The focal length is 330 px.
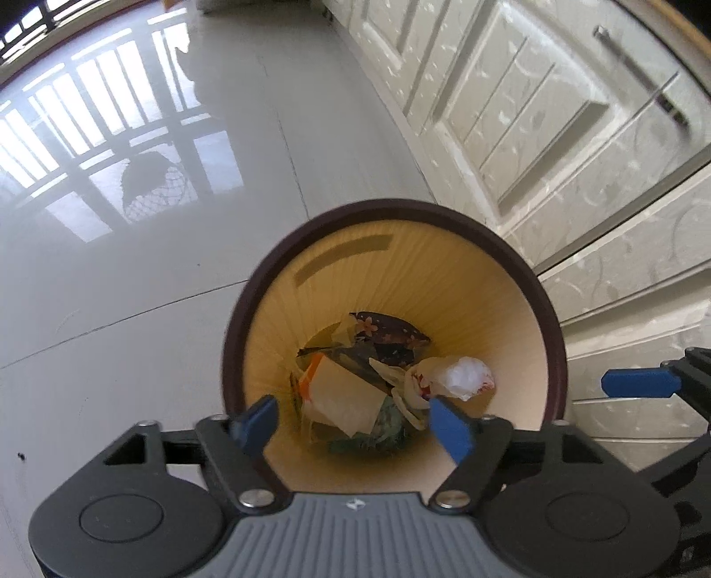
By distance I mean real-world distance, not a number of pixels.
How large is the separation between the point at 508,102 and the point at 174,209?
0.527 m

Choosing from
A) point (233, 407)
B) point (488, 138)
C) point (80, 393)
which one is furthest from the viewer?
point (80, 393)

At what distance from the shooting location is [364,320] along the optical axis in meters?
0.413

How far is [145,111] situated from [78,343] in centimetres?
53.9

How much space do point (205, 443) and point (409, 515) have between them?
5.8 cm

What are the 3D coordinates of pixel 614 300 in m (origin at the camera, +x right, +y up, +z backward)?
(0.240, 0.022, -0.237)

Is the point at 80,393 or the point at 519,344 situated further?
the point at 80,393

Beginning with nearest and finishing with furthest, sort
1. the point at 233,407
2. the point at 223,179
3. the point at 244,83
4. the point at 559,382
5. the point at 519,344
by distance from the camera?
the point at 233,407 < the point at 559,382 < the point at 519,344 < the point at 223,179 < the point at 244,83

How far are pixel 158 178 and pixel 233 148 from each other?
0.153 meters

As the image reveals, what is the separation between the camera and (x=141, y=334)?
1.417 ft

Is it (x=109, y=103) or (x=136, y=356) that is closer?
(x=136, y=356)

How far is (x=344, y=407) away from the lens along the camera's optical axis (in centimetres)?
36.6

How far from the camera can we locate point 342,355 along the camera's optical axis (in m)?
0.393

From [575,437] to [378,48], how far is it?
0.702 metres

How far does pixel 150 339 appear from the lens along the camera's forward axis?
432 millimetres

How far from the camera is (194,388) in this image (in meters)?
0.424

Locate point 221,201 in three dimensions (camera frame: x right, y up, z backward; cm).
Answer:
(-22.4, 20.6, -50.1)

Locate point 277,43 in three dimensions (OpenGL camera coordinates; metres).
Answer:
(-0.201, 0.733, -0.618)

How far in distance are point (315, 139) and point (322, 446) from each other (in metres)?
0.521

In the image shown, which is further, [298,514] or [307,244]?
[307,244]

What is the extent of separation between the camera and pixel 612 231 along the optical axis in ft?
0.718

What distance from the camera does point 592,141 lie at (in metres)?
0.201

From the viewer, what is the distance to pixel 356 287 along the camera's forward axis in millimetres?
349
